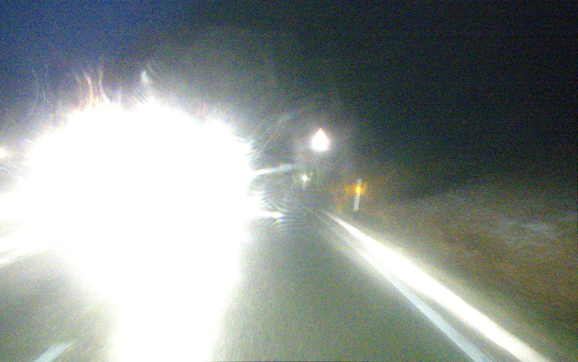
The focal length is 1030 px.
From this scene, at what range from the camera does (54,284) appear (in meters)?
13.2

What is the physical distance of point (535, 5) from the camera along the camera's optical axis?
26481 mm

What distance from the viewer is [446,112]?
51214mm

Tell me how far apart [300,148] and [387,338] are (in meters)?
44.0

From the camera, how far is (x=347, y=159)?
53149 mm

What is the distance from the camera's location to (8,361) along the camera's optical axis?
26.4ft

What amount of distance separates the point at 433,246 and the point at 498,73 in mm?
12842

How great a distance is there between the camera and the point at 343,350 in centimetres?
869

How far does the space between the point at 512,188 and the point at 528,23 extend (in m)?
4.86

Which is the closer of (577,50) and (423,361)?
(423,361)

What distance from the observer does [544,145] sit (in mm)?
24818

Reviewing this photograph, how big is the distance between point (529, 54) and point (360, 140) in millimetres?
27703

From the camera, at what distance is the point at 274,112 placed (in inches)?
2096

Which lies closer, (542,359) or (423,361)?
(542,359)

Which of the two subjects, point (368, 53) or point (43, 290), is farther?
point (368, 53)

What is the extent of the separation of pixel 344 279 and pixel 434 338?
14.9 ft

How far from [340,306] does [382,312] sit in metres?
0.82

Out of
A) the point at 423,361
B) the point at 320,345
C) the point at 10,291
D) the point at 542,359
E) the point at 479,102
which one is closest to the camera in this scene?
the point at 542,359

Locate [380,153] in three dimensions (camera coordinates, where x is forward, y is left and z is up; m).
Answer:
(53.09, -4.83, 1.24)

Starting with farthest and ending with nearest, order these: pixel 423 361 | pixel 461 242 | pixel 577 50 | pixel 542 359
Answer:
pixel 577 50 > pixel 461 242 > pixel 423 361 > pixel 542 359

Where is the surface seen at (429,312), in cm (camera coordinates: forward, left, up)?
(1112, -153, -144)

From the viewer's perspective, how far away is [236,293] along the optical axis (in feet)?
40.6

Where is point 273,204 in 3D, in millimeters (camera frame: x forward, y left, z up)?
(53276, 684, -1397)
